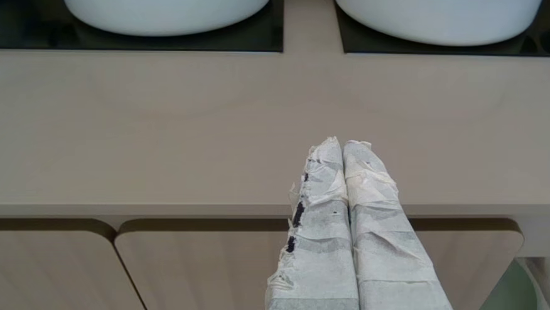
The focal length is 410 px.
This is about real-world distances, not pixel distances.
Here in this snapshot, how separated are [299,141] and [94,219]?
0.689 ft

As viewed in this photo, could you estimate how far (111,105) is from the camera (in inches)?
18.92

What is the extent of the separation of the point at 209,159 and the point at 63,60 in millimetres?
281

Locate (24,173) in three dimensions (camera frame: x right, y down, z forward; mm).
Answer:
(-236, 19, 404)

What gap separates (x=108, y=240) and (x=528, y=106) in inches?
18.94

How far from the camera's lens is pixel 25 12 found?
0.651m

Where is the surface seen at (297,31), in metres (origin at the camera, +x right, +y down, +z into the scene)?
(0.035, -0.180, 0.606)

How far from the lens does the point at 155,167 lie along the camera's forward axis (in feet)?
1.321

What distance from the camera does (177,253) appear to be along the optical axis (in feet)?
1.321

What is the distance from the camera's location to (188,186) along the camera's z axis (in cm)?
38.2

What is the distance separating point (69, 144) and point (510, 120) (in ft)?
1.560

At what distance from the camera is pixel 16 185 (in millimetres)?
393

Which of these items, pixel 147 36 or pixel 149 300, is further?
pixel 147 36

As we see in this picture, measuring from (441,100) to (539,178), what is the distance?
0.471 ft

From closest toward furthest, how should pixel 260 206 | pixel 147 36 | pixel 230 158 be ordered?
pixel 260 206, pixel 230 158, pixel 147 36

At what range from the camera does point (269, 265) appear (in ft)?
1.344

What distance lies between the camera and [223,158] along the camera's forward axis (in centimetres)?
40.9

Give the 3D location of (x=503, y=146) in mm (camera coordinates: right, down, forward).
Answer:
(241, -9, 410)

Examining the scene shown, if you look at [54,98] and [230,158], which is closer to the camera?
[230,158]

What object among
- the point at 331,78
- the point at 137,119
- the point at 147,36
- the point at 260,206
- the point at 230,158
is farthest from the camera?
the point at 147,36

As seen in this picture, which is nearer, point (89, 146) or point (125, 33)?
point (89, 146)

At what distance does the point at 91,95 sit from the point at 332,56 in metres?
0.301

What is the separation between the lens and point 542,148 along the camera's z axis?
0.406 meters
